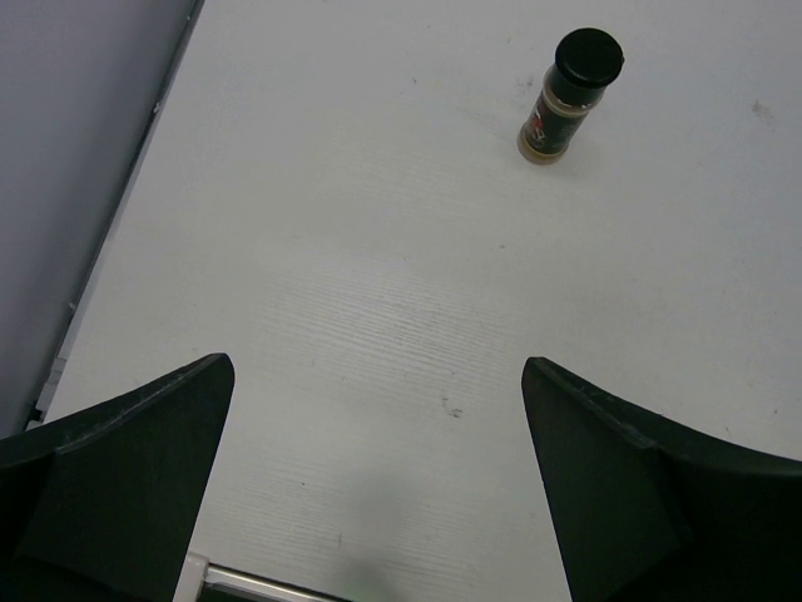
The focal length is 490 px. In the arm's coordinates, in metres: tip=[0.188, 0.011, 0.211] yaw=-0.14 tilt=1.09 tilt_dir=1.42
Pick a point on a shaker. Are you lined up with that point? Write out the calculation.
Shaker: pixel (572, 94)
Going straight down, the gripper lands at: (385, 393)
Offset right in the picture ≈ 0.116 m
Offset up in the picture ≈ 0.181 m
Picture right, in the arm's axes = (cos(yaw), sin(yaw)) = (cos(-0.14), sin(-0.14)) = (0.990, -0.140)
Picture up, in the arm's axes = (-sin(yaw), cos(yaw)) = (0.140, 0.990)
Move = offset right × picture right + offset up × picture up = 0.116 × (0.990, -0.140) + 0.181 × (0.140, 0.990) = (0.140, 0.163) m
Target = tip + move = (0.188, 0.011) + (0.140, 0.163) = (0.328, 0.174) m
Distance to move = √(0.140² + 0.163²) = 0.215 m
Lined up (within 0.02 m)? 0.215 ≥ 0.02, so no
